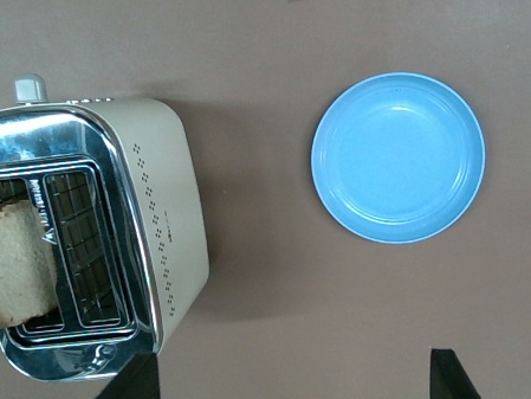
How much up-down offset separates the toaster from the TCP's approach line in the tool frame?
Up: 58 millimeters
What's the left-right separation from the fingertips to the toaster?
Left: 172 millimeters
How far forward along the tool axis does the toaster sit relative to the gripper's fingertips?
214 millimeters
